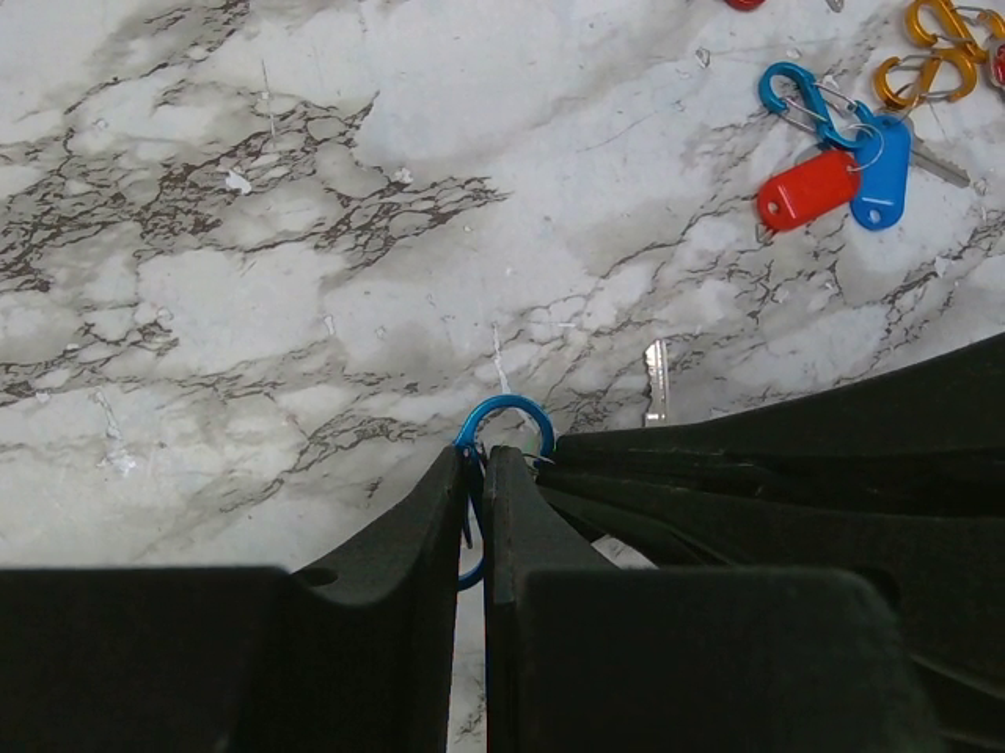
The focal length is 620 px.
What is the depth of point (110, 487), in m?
0.19
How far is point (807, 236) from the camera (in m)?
0.25
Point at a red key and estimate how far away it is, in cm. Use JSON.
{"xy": [822, 184], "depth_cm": 24.3}
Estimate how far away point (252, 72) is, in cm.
21.0
